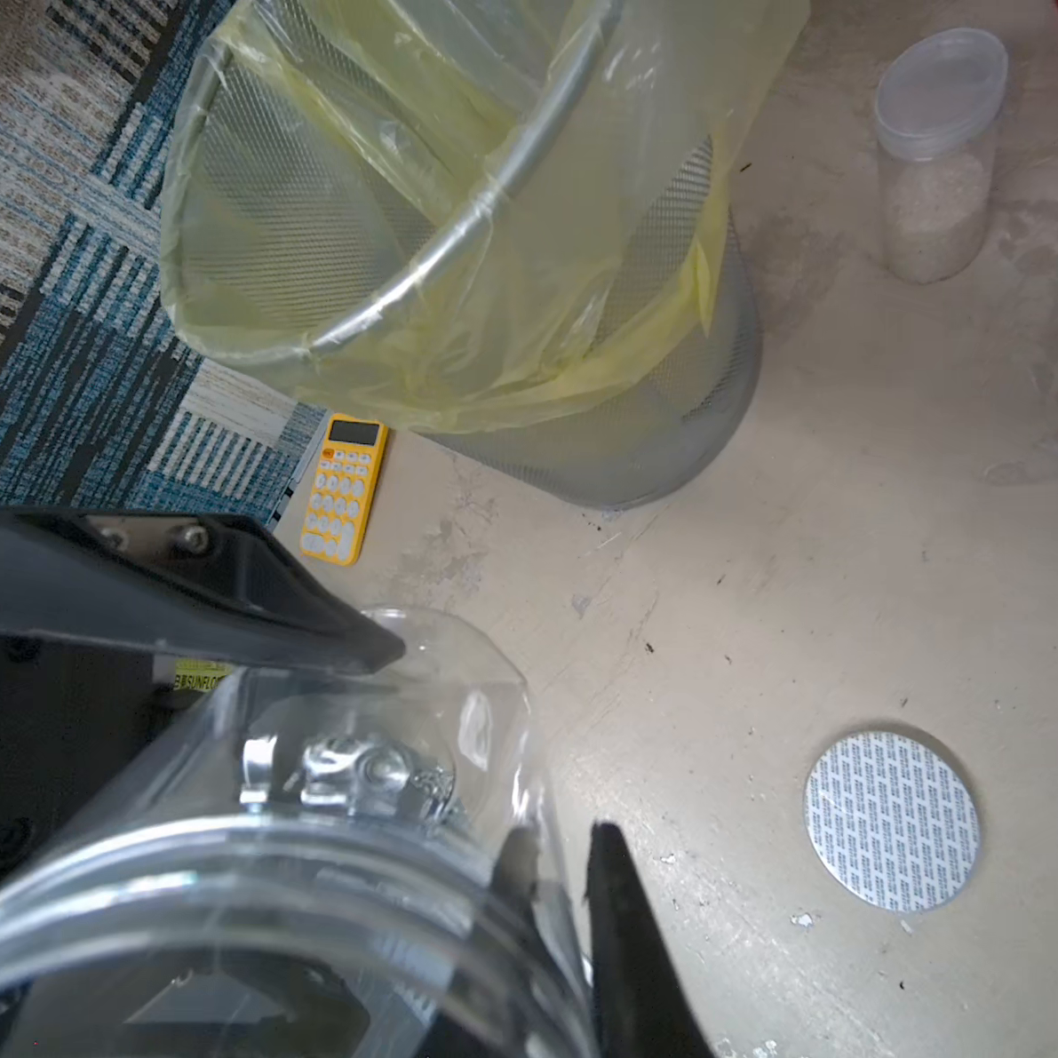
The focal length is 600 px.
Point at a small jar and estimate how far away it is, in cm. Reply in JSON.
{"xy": [942, 83], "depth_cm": 28.9}
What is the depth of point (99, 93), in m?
0.482
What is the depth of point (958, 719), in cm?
32.5
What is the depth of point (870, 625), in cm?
35.5
